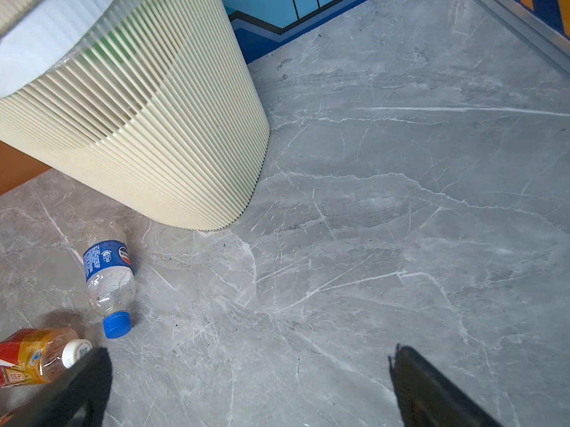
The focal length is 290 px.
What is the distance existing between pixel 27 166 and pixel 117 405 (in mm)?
563

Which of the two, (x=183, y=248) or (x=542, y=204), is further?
(x=183, y=248)

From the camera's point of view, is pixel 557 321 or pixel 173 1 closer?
pixel 173 1

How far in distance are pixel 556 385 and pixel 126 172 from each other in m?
0.368

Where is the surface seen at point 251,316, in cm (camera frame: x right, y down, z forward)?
(-4.0, 10.7, 32.1)

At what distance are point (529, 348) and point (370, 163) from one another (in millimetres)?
204

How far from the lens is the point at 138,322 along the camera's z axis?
362 millimetres

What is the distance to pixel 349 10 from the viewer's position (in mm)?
479

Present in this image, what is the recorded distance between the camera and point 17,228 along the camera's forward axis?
537mm

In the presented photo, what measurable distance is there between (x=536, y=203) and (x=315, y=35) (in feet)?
1.233

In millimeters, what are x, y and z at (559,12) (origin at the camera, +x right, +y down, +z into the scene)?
(340, -237, 393)

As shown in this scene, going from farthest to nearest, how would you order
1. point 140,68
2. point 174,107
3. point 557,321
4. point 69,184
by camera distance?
point 69,184, point 557,321, point 174,107, point 140,68

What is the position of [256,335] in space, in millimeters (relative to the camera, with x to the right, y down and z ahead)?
(-32, 122, 312)

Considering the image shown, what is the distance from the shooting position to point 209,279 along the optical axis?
0.356 m

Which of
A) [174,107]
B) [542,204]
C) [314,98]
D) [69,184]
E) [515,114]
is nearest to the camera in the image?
[174,107]

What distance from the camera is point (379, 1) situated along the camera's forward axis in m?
0.465

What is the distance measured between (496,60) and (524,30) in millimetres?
63

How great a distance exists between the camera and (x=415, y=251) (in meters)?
0.300

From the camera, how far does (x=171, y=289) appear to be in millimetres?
366

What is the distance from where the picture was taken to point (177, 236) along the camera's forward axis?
0.399 metres

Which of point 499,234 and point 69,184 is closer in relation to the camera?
point 499,234

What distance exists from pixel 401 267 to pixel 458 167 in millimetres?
118

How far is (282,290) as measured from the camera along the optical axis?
0.323 m
